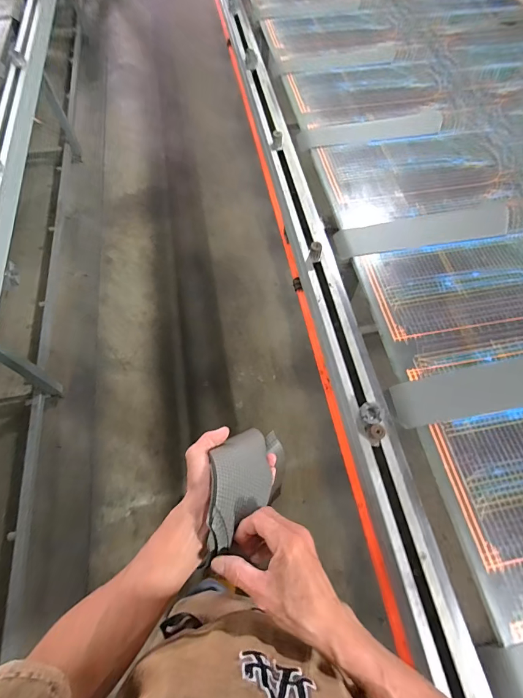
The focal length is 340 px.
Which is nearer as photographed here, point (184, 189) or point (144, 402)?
point (144, 402)

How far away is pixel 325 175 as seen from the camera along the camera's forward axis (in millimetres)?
843

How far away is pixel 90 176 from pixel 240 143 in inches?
30.66

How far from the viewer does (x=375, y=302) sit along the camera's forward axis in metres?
0.704

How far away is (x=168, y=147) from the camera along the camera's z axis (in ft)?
6.101

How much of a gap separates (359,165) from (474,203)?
29.0 centimetres

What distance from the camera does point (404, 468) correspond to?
551 mm

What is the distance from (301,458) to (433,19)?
1.596m

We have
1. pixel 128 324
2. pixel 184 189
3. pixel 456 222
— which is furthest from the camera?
pixel 184 189

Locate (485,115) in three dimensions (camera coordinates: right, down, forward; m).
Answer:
(0.633, -0.659, 0.972)

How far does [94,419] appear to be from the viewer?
1283mm

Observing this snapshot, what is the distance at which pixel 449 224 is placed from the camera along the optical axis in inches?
31.93

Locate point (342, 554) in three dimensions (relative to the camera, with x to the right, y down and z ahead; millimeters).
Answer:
(257, 649, 1092)

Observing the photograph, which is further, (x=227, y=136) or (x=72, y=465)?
(x=227, y=136)

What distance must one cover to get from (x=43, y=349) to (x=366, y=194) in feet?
4.011

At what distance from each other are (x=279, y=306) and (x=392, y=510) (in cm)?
111.1

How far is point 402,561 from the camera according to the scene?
48.1 cm

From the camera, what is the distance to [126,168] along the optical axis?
69.67 inches

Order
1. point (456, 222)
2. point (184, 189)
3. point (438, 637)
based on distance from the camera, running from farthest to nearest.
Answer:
point (184, 189)
point (456, 222)
point (438, 637)

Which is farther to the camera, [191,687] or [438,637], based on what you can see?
[438,637]

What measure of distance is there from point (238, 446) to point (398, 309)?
0.449 metres

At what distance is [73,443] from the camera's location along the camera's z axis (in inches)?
48.84

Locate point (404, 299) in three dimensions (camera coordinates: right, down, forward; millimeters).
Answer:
(294, -102, 708)
